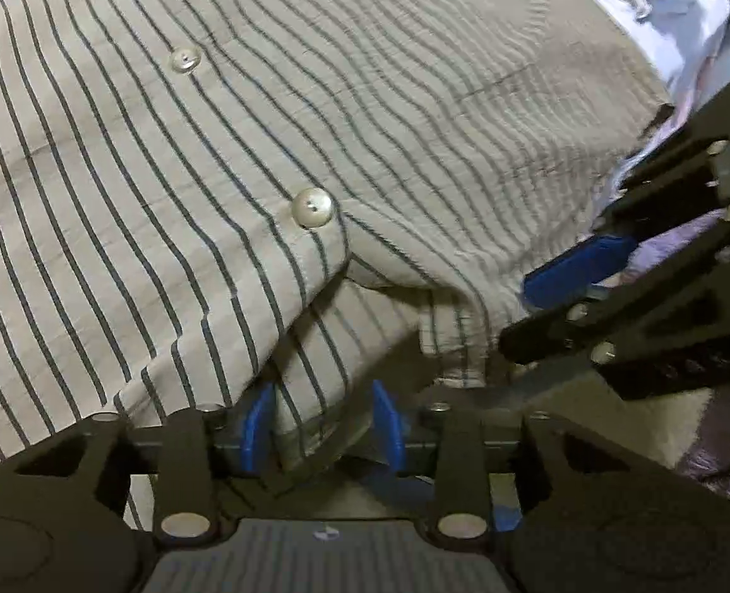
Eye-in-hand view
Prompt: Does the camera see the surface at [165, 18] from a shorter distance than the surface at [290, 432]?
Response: no

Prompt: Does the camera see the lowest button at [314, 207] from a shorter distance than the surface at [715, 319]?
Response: no

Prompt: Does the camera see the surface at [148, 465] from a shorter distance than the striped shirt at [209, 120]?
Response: yes

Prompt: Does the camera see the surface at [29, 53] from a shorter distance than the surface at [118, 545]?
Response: no

